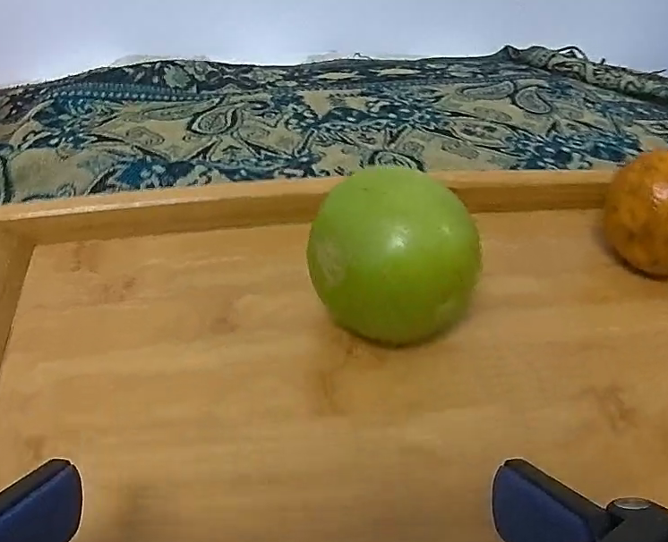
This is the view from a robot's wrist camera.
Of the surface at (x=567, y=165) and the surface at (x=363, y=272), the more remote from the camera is the surface at (x=567, y=165).
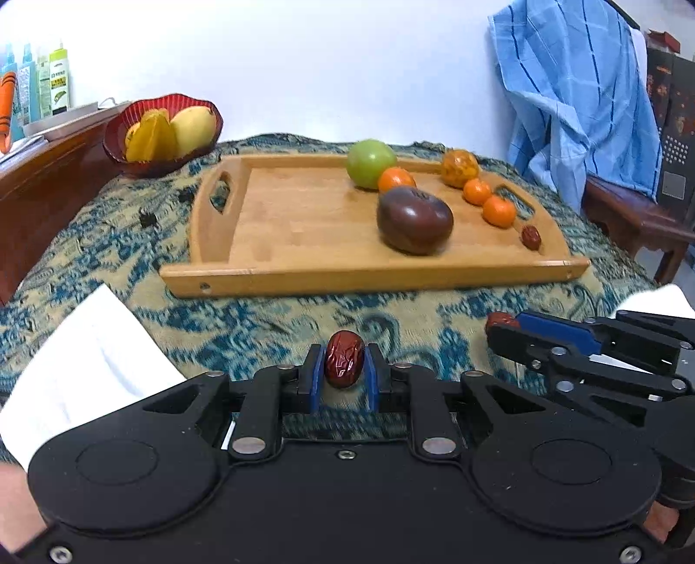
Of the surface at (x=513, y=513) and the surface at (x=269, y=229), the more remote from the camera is the surface at (x=269, y=229).
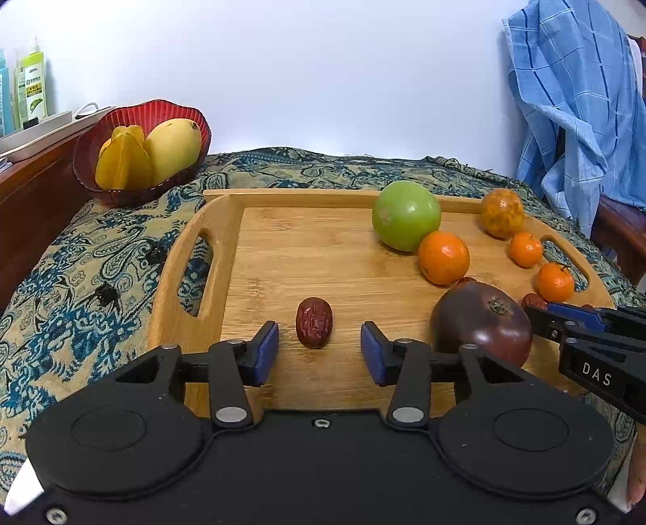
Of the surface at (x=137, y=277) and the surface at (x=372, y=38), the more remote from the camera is the surface at (x=372, y=38).
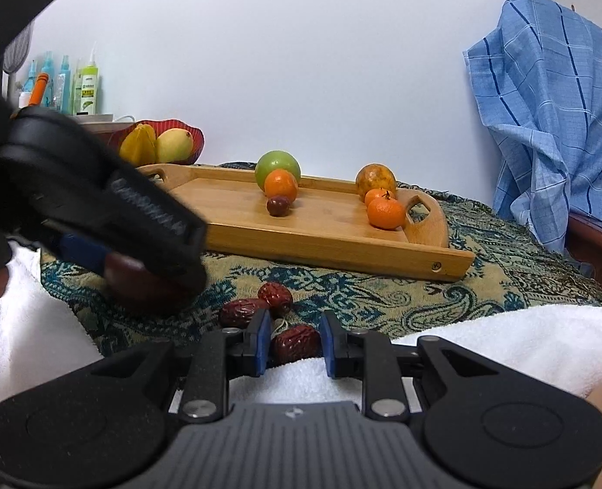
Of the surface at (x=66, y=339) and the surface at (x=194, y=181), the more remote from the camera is the surface at (x=194, y=181).
